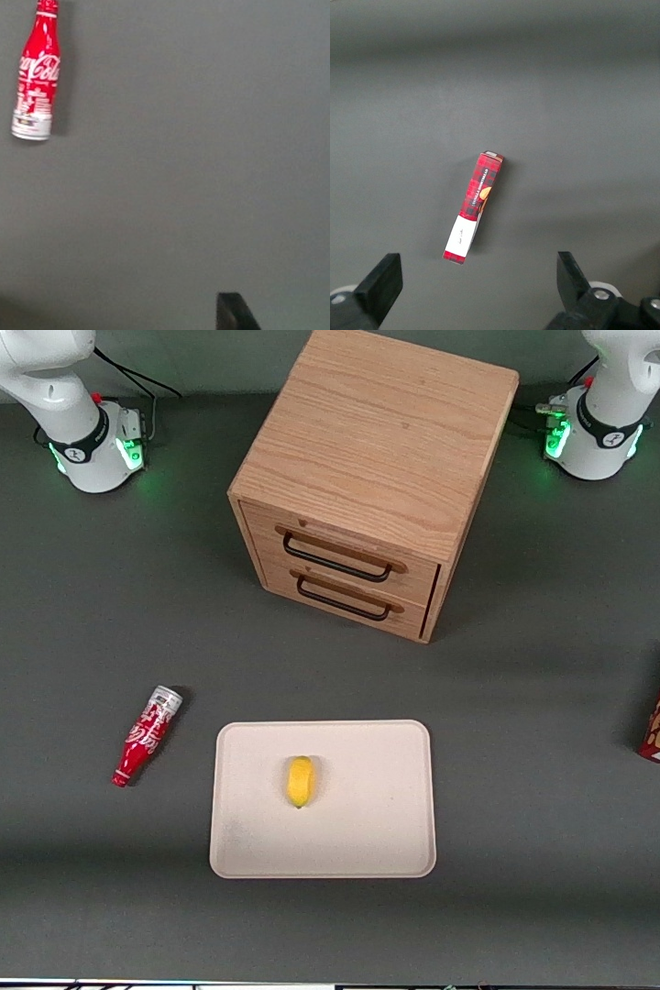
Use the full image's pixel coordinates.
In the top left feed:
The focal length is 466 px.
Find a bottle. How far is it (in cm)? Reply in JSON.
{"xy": [36, 72], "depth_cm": 59.7}
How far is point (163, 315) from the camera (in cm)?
69.0
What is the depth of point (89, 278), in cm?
68.7
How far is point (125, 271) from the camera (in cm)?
68.1
